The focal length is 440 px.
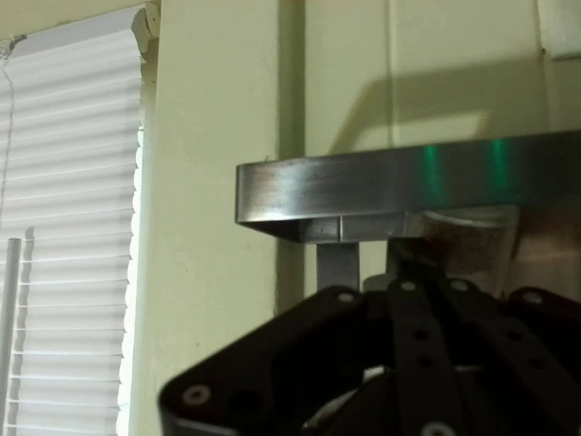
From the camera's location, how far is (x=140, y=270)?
401 mm

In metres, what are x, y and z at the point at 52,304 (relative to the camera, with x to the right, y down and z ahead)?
(-0.219, 0.080, 0.429)

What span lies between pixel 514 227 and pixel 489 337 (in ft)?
0.287

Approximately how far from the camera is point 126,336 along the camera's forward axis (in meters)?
0.395

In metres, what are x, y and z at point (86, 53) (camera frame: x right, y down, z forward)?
(-0.196, -0.159, 0.448)

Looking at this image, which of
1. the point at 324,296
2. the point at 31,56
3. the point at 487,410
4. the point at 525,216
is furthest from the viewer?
the point at 31,56

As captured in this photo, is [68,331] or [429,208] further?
[68,331]

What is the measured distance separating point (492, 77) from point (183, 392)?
0.232 m

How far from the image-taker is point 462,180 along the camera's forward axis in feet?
0.511

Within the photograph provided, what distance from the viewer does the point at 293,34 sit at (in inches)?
11.08

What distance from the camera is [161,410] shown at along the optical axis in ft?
0.270

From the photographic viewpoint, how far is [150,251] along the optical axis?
27.9 cm

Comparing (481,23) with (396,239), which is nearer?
(396,239)

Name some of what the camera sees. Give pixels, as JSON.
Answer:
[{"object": "glass jar", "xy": [479, 243]}]

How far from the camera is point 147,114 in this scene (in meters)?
0.423

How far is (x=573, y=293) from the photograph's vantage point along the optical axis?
17.6 centimetres

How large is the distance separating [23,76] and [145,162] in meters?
0.182

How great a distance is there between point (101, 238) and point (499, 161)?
1.201 ft
